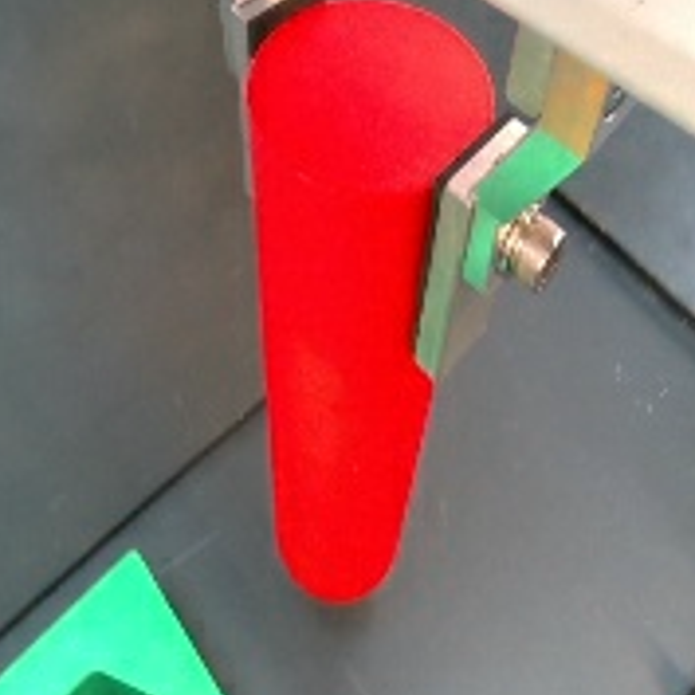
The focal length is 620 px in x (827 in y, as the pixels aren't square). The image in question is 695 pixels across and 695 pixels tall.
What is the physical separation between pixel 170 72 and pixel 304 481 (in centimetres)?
16.8

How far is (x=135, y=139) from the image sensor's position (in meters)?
0.273

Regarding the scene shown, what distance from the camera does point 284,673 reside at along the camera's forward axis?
0.865ft

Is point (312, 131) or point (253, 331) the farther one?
point (253, 331)

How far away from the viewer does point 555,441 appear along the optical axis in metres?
0.326

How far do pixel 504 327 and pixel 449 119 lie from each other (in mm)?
237

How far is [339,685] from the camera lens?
263mm

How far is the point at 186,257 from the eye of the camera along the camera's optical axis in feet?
0.951

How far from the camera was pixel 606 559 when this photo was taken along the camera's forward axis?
0.298 m

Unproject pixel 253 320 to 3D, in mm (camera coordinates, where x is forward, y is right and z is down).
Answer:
(311, -48, -10)

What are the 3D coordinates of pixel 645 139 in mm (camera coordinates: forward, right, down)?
(375, 177, -93)

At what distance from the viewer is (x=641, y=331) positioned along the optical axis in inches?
14.32

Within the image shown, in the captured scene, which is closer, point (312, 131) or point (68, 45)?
point (312, 131)

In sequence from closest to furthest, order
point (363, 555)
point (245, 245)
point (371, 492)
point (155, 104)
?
point (371, 492) < point (363, 555) < point (155, 104) < point (245, 245)

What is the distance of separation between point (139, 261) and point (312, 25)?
161 mm

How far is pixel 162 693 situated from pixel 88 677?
0.093ft

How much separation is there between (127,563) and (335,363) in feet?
0.419

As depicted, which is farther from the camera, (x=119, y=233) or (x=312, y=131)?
(x=119, y=233)

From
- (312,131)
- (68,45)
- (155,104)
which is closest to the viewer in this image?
(312,131)

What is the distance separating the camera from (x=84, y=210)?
26.4 cm

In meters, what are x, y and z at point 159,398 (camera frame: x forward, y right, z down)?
(0.287, -0.089, 0.018)

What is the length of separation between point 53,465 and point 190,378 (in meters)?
0.068

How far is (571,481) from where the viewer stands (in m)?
0.316
